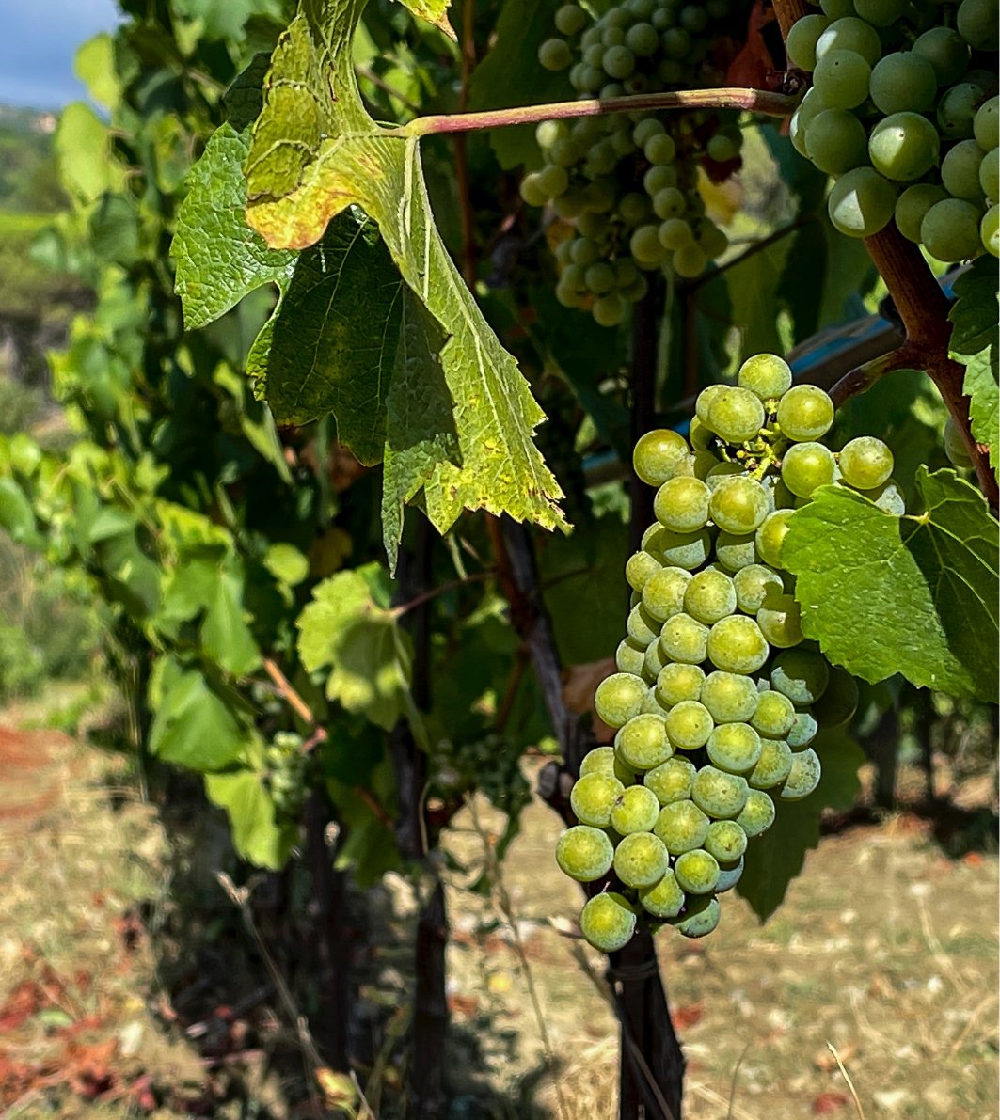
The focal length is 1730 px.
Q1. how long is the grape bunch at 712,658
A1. Along its longest axis, the grape bunch at 712,658 measures 164 mm.

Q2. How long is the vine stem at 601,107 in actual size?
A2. The real-world length of the vine stem at 601,107 comes to approximately 113 mm.

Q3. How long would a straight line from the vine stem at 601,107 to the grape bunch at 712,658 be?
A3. A string stretched from the vine stem at 601,107 to the grape bunch at 712,658 would measure 154 mm.

